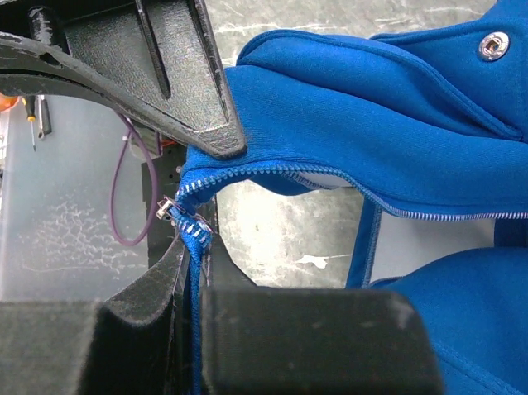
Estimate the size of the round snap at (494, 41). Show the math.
True size ≈ 1.2 cm
Edge pixels: (494, 32), (494, 60)
Size in pixels = 60 - 32 = 28 px
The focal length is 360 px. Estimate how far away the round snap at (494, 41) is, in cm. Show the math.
Distance from the camera = focal length × true size / size in pixels = 360 × 1.2 / 28 = 15.4 cm
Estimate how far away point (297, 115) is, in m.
0.151
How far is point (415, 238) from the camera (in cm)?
38.4
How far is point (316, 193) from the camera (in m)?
0.445
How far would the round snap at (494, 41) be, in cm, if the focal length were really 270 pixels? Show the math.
Distance from the camera = focal length × true size / size in pixels = 270 × 1.2 / 28 = 11.6 cm
